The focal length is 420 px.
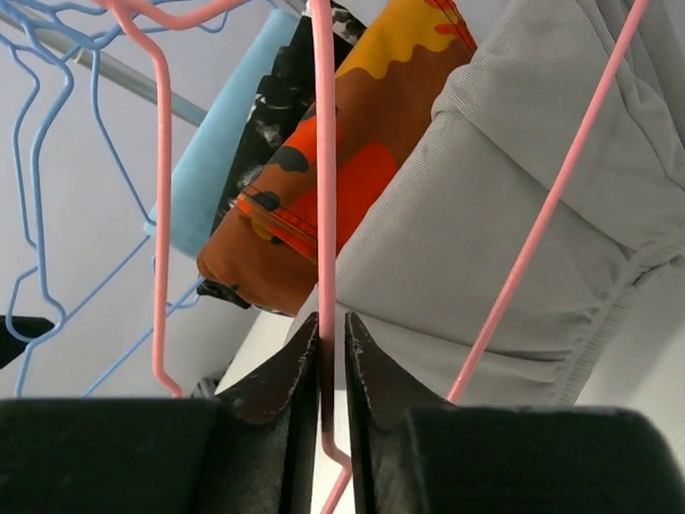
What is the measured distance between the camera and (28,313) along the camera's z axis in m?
0.670

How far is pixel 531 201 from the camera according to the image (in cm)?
21.4

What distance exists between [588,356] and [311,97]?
0.277 meters

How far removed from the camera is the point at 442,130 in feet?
0.616

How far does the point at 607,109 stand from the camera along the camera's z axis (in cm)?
19.5

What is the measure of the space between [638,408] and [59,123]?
2.491ft

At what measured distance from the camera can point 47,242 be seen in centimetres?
64.2

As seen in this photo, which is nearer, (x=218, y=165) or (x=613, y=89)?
(x=613, y=89)

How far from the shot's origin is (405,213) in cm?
19.3

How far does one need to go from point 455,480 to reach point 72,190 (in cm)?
73.9

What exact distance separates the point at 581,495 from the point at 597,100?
0.690ft

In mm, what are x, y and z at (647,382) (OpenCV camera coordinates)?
(258, 103, 351)

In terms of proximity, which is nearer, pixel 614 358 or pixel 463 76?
pixel 463 76

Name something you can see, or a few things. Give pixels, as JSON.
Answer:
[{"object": "pink hanger", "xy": [323, 161]}]

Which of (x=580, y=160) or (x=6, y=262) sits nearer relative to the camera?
(x=580, y=160)

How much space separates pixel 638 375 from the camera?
1.170 ft

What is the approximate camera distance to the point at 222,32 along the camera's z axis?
634 mm

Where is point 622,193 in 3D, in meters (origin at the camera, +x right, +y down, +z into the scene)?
(0.152, -0.037, 0.225)
